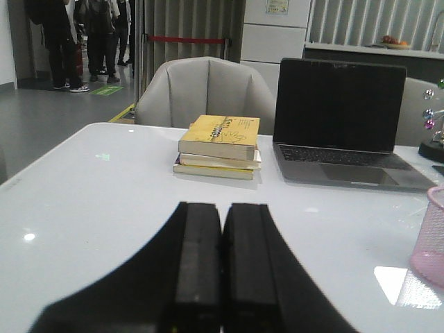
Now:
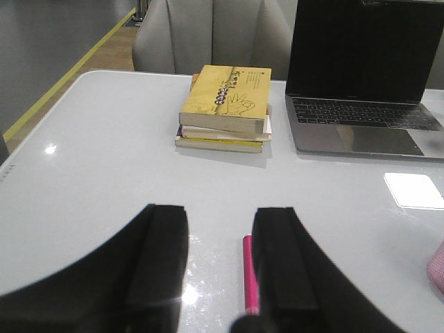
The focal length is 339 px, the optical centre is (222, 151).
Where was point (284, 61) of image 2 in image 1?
[270, 122]
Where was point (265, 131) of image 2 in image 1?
[255, 159]
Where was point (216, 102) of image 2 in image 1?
[212, 135]
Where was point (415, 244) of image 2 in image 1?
[398, 246]
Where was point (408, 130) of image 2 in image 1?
[384, 169]
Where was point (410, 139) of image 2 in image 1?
[386, 175]
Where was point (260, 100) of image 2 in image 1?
[250, 135]
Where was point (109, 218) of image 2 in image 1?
[110, 218]
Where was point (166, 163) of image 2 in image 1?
[165, 183]
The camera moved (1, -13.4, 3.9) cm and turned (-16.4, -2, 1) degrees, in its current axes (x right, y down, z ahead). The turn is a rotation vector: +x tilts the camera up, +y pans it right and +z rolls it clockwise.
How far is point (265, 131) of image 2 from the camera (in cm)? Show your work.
In image 1: (255, 159)
Lens distortion: small
With the camera's turn undone = (255, 159) rotated by (16.4, 2, -1) degrees = (268, 59)
Disparity in y = 59 - 131 = -72 px
Pixels from centre = 59 - 151 = -92 px
Depth = (focal length · move down - pixels from centre · move ahead) / disparity = (339 · (-13.4) - (-92) · 3.9) / (-72) = (-4542.6 - (-358.8)) / (-72) = -4183.8 / (-72) = 58.1 cm
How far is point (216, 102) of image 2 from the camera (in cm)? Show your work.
In image 1: (212, 135)
Lens distortion: small
With the camera's turn undone = (212, 135) rotated by (16.4, 2, -1) degrees = (223, 34)
Disparity in y = 34 - 102 = -68 px
Pixels from centre = 34 - 151 = -117 px
Depth = (focal length · move down - pixels from centre · move ahead) / disparity = (339 · (-13.4) - (-117) · 3.9) / (-68) = (-4542.6 - (-456.3)) / (-68) = -4086.3 / (-68) = 60.1 cm
